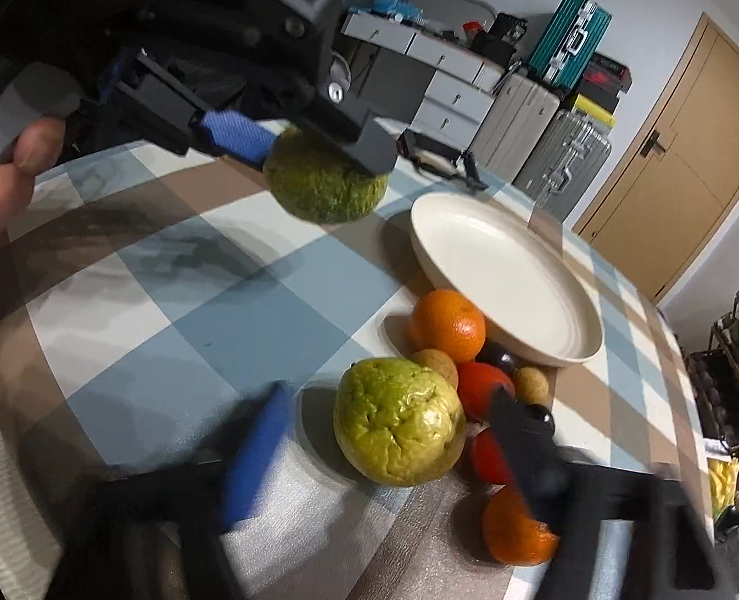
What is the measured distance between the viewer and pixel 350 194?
0.114 meters

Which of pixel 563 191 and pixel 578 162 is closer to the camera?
pixel 578 162

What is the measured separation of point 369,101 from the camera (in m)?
2.097

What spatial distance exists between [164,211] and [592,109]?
195.5 centimetres

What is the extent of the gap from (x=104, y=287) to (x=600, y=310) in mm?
461

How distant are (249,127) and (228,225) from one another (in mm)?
88

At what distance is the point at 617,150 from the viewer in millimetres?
1581

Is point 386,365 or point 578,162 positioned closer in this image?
point 386,365

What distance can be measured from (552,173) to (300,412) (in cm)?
178.3

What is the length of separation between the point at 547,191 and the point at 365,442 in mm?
1806

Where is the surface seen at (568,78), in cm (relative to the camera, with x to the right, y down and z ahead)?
(99.5, -115.1, 122.3)

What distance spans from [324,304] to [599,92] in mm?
1969

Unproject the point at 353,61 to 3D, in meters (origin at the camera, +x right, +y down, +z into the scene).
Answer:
(-0.132, -1.612, 1.862)

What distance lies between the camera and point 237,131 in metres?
0.123

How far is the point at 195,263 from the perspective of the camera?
169 mm

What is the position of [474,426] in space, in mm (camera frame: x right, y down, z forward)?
(53, 65, 158)

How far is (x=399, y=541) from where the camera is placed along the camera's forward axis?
0.107 meters

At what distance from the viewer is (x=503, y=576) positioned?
103mm

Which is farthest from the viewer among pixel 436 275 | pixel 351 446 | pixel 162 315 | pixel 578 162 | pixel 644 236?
pixel 644 236

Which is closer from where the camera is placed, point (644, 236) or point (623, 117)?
point (623, 117)

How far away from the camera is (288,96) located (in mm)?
81

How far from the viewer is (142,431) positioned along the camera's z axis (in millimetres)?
101

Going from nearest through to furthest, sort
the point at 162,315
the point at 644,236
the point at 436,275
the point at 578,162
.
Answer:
the point at 162,315 < the point at 436,275 < the point at 578,162 < the point at 644,236
